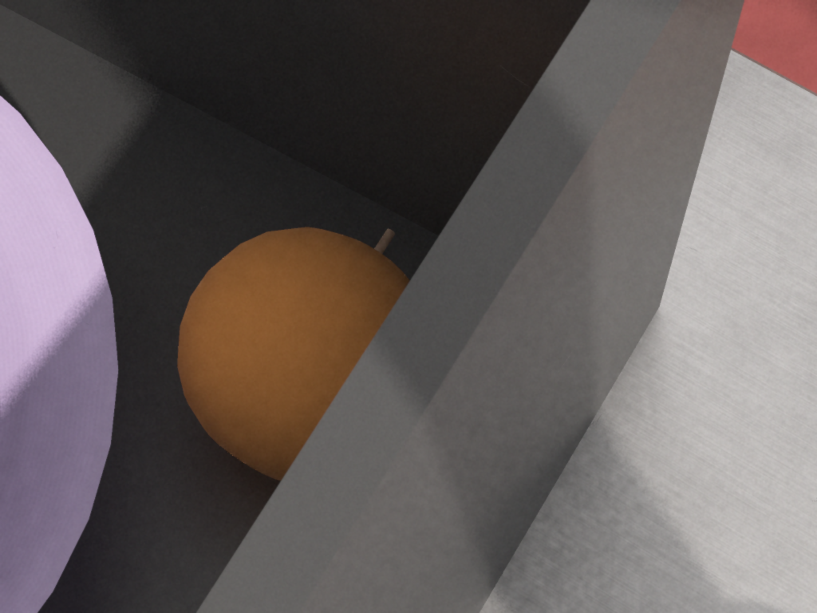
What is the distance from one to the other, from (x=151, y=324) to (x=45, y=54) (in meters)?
0.092

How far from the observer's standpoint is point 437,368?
1.117 feet

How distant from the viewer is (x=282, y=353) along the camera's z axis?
1.662 ft

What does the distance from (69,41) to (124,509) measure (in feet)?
0.476

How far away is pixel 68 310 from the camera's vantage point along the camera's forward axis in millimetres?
512

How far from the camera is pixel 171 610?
547 mm

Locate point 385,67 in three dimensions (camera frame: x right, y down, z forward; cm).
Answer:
(-0.6, -5.9, 52.3)

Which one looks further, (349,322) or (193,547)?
(193,547)

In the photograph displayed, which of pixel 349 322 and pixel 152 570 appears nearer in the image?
pixel 349 322

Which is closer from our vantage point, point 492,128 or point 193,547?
point 492,128

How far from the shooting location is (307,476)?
33.3 cm

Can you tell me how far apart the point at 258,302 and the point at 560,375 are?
0.277ft

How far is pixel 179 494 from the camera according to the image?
0.560m

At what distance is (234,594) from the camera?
32.5cm

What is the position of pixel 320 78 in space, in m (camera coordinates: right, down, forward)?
(-0.023, -0.059, 0.548)

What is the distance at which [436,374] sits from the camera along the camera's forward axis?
0.340m

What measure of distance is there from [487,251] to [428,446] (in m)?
0.035

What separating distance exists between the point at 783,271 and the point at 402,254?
10.6cm

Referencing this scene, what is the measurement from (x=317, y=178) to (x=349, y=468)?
0.893ft

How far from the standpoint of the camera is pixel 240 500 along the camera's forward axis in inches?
22.02

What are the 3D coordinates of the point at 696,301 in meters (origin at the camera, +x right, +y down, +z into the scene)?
(0.080, -0.001, 0.586)
